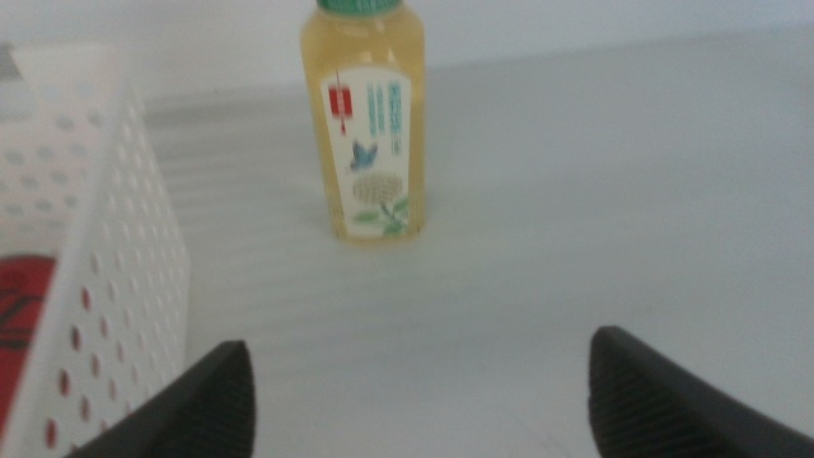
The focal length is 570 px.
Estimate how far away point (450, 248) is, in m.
0.358
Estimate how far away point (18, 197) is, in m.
0.306
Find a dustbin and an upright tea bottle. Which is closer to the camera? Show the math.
Dustbin: pixel (88, 255), depth ≈ 18.4 cm
Upright tea bottle: pixel (365, 121), depth ≈ 27.9 cm
Depths: 18.4 < 27.9
Answer: dustbin
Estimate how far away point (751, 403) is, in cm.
27.9
